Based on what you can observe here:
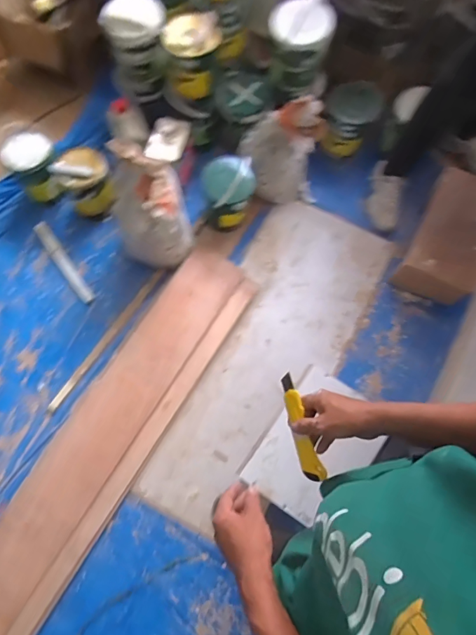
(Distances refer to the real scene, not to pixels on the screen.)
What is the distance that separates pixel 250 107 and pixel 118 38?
536mm

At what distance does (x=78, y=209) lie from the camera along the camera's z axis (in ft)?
5.363

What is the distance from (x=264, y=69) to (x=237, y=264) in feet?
2.406

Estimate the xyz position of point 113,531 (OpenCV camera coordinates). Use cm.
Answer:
(-43.0, 73.7, 136.3)

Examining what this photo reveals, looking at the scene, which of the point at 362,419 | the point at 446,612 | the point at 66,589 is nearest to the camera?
the point at 446,612

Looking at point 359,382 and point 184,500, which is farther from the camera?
point 359,382

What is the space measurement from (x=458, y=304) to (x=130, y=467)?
131.1 centimetres

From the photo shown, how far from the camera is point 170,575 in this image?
4.495 feet

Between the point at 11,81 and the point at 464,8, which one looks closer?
the point at 464,8

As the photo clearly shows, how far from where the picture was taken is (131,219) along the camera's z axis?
1465 millimetres

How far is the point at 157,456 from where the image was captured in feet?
4.838

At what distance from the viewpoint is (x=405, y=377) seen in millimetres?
1536

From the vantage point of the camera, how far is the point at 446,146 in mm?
1864

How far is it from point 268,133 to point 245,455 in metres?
1.129

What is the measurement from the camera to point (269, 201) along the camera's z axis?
1.723 m

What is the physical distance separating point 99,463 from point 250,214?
42.30 inches

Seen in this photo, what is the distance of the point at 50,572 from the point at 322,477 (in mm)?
1182

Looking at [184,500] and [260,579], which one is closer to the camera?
[260,579]

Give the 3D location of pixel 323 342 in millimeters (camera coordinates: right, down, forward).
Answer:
(305, 101, 1580)

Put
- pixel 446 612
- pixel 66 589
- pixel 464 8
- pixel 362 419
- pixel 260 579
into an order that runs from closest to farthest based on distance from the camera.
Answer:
pixel 446 612 → pixel 260 579 → pixel 362 419 → pixel 66 589 → pixel 464 8

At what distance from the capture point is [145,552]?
1.374m

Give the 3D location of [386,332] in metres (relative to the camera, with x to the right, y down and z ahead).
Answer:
(0.533, 0.067, 1.603)

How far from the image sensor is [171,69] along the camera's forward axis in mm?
1613
